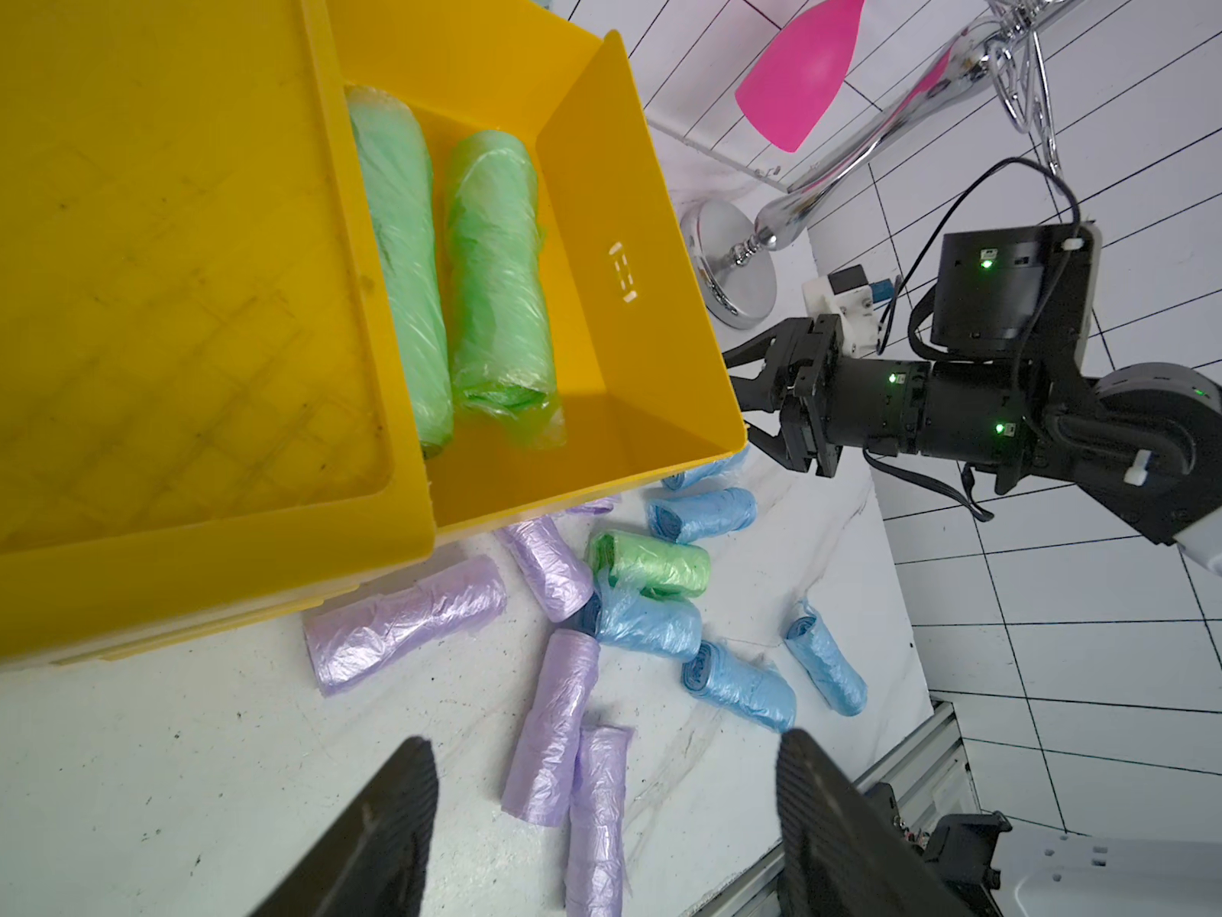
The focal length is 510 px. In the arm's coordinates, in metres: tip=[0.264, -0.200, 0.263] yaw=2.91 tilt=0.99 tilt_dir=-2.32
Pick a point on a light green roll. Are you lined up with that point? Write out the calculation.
Light green roll: at (505, 383)
Where the gripper would land if lowered vertically: (328, 691)
Gap right in the picture ≈ 0.010 m
Gap up in the picture ≈ 0.102 m
Picture right, in the arm's axes = (cos(yaw), sin(yaw)) = (cos(2.91), sin(2.91)) = (-0.973, 0.230)
Picture up, in the arm's axes = (-sin(yaw), cos(yaw)) = (-0.230, -0.973)
Move = gap right * picture right + gap up * picture up = 0.010 * (-0.973, 0.230) + 0.102 * (-0.230, -0.973) = (-0.033, -0.097) m
New position = tip + move = (0.264, -0.200) + (-0.033, -0.097) = (0.231, -0.297) m
Length of the move = sqrt((-0.033)^2 + (-0.097)^2) = 0.102 m
Lined up (within 0.02 m)? 0.102 >= 0.02, so no
